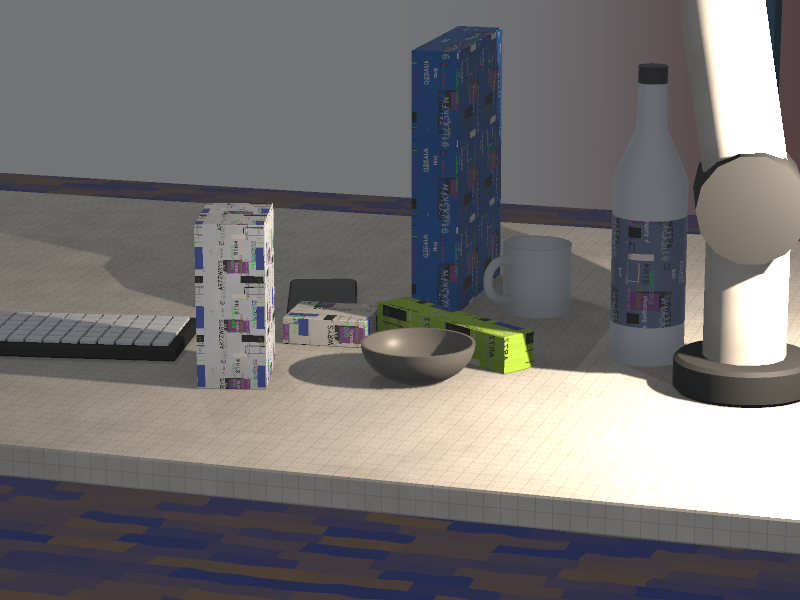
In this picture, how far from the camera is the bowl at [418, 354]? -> About 2.52m.
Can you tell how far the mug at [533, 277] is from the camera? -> About 2.70m.
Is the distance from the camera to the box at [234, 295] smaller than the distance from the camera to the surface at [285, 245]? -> Yes.
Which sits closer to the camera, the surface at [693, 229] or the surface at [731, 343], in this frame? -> The surface at [731, 343].
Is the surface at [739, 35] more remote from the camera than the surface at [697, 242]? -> No.
